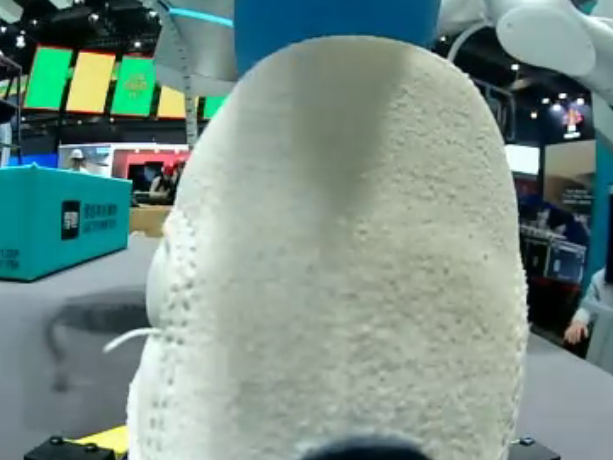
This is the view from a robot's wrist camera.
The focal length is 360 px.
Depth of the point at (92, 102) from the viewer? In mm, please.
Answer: About 4456 mm.
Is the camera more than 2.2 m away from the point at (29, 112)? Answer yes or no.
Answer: Yes.
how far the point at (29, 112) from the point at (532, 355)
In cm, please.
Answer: About 629.5 cm.
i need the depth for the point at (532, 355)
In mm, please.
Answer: About 281 mm.
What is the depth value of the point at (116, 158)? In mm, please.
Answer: About 4295 mm.
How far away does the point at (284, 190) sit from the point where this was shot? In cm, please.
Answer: About 6.4 cm.
